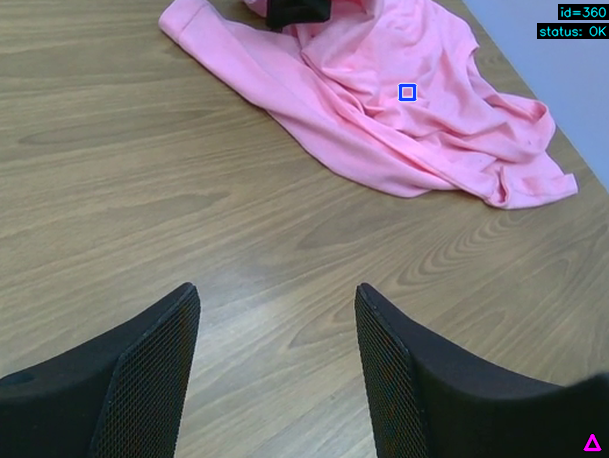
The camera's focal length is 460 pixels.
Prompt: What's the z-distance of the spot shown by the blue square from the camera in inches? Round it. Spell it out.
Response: Twenty-one inches

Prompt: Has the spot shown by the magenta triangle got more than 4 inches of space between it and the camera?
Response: No

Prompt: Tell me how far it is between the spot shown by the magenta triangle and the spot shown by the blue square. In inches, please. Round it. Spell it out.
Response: Twenty-one inches

